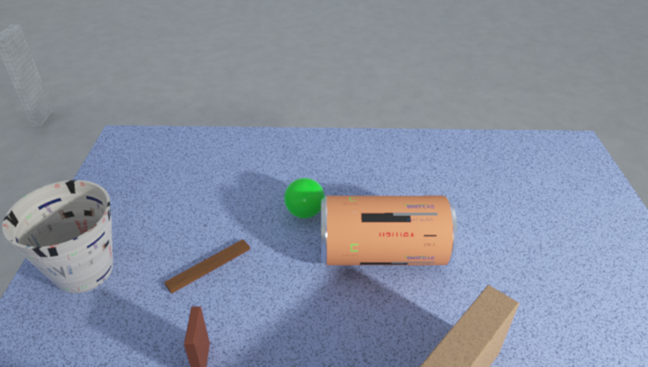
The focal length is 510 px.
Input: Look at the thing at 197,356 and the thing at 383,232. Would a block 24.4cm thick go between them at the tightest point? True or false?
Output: False.
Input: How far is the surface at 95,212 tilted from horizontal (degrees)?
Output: About 78°.
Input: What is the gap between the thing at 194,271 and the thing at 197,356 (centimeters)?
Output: About 6.4cm.
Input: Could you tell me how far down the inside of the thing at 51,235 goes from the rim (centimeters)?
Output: About 7.6cm.
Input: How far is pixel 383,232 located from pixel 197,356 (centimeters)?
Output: About 18.6cm.
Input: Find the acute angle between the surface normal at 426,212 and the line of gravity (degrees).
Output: About 15°.
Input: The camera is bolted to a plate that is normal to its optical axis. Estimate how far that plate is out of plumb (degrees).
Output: About 40°.
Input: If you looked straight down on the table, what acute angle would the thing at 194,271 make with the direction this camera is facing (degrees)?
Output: About 50°.
